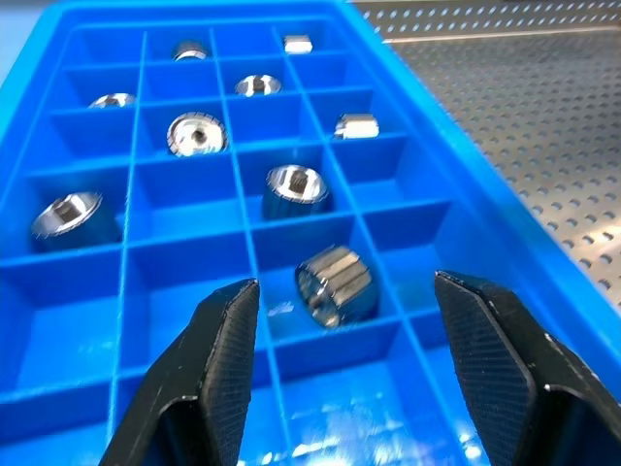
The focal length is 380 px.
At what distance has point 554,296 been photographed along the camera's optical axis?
0.134m

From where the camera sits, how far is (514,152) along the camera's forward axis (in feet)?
0.981

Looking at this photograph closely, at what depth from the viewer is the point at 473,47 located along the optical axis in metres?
0.429

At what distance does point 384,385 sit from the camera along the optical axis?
15.6cm

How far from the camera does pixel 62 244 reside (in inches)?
6.49

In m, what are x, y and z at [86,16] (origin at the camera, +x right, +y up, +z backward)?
(-0.156, 0.153, -0.258)

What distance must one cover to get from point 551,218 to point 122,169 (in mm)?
264

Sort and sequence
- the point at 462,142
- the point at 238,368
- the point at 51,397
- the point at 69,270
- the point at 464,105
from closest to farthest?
the point at 238,368, the point at 51,397, the point at 69,270, the point at 462,142, the point at 464,105

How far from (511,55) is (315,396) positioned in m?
0.441

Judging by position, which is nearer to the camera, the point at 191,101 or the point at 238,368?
the point at 238,368

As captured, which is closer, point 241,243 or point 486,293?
point 486,293

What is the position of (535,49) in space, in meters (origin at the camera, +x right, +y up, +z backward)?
(0.262, 0.222, -0.440)

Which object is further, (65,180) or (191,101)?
(191,101)

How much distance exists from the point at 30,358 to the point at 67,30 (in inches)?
8.46

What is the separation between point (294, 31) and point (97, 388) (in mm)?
295

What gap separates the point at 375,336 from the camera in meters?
0.145

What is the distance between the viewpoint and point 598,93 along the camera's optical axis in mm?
378

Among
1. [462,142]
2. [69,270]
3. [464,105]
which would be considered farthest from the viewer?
[464,105]

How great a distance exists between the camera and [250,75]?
271 millimetres

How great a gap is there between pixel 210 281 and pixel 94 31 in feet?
0.691

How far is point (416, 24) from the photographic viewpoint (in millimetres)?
432

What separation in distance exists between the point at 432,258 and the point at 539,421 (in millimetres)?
141

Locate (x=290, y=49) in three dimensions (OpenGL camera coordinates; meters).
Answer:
(-0.017, 0.145, -0.290)
